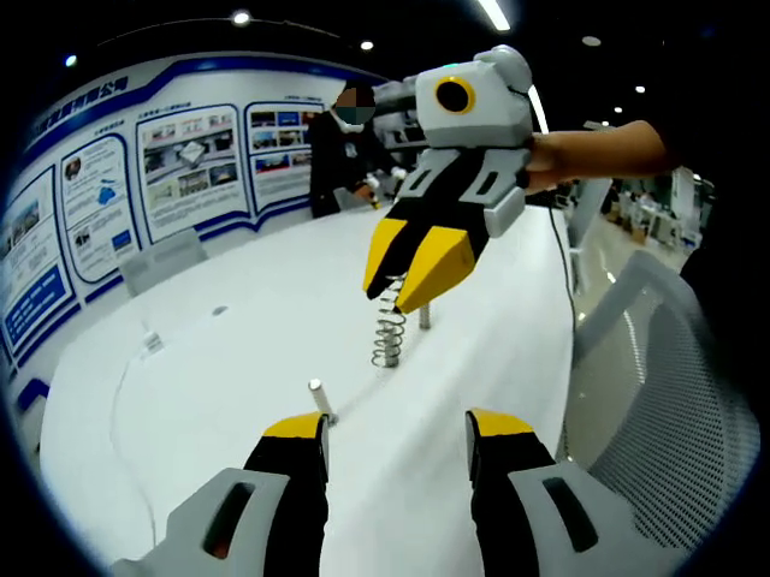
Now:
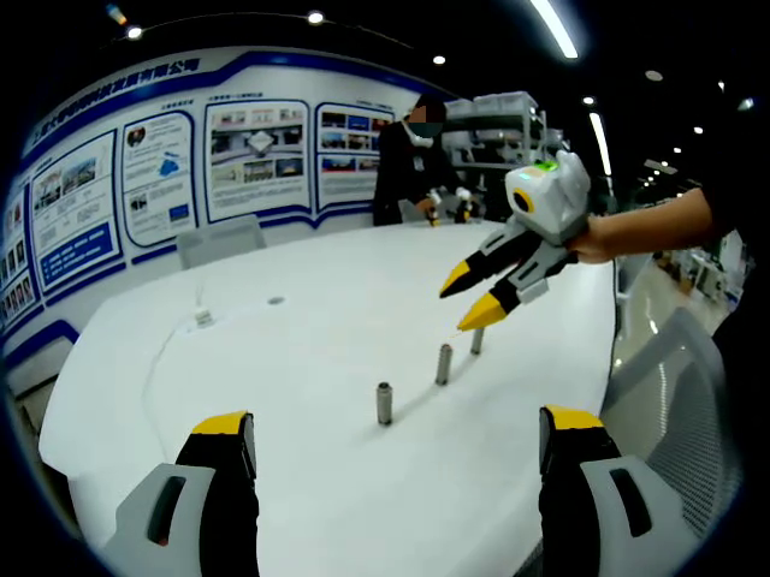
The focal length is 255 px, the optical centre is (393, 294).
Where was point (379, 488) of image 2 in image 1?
[345, 489]
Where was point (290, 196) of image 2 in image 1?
[227, 203]
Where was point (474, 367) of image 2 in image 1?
[424, 343]
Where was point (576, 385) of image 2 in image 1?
[538, 345]
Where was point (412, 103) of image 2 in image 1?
[339, 91]
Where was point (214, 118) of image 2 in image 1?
[145, 136]
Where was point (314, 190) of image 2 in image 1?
[250, 193]
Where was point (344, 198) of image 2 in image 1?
[281, 197]
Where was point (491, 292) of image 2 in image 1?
moved
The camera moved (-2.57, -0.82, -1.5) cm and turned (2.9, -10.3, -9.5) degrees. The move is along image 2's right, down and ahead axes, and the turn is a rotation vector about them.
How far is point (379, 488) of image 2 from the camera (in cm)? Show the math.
In image 1: (345, 489)
Lens distortion: too large to triangulate
Depth by eye ≈ 18.0 cm
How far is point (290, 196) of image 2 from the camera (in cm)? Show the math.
In image 1: (227, 203)
Lens distortion: too large to triangulate
Depth by eye ≈ 204.2 cm
